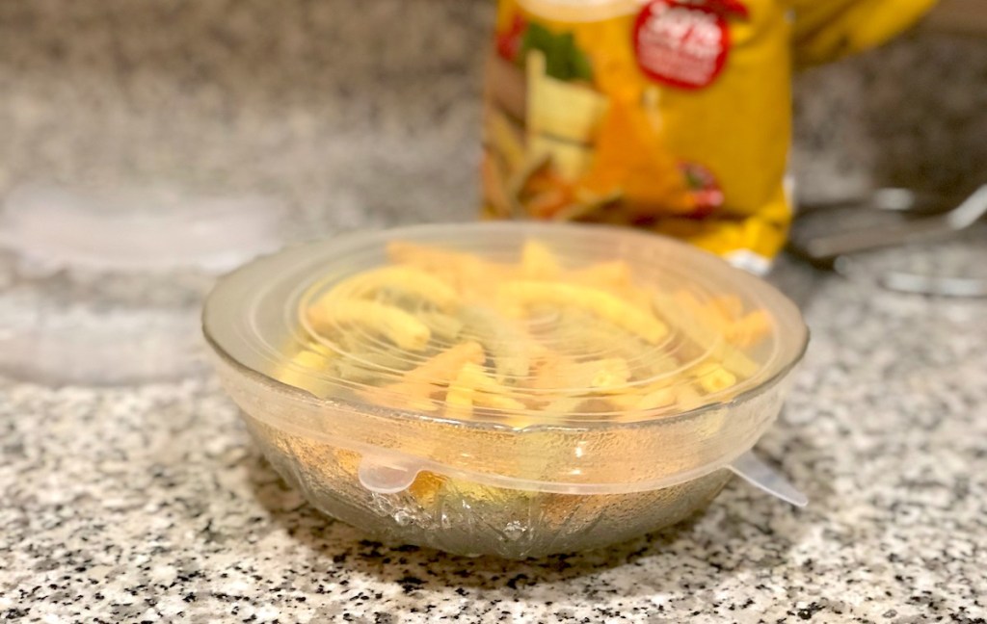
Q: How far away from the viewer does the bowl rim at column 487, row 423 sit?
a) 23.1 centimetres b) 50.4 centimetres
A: b)
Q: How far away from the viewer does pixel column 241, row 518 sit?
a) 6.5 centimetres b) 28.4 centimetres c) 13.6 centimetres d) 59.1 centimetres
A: d)
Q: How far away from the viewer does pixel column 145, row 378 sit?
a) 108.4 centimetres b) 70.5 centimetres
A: b)
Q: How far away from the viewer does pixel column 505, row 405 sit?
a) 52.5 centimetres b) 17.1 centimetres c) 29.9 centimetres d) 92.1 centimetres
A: a)
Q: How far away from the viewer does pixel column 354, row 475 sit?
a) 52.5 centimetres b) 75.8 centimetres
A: a)
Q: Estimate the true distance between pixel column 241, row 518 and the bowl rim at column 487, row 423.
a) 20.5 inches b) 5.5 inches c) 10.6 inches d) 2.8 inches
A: b)
